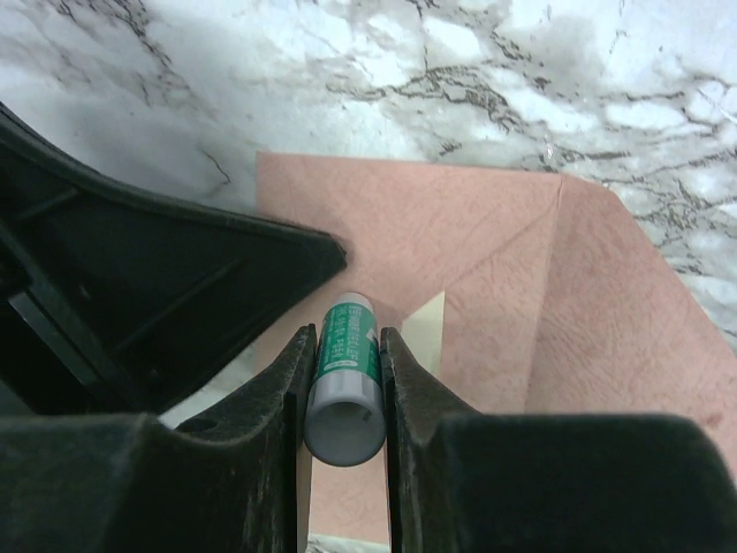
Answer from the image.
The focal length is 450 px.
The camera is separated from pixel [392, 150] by 161 mm.
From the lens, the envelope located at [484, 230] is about 161 mm away.
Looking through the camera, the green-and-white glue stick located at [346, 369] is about 115 mm away.
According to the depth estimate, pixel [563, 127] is 151 mm from the camera.
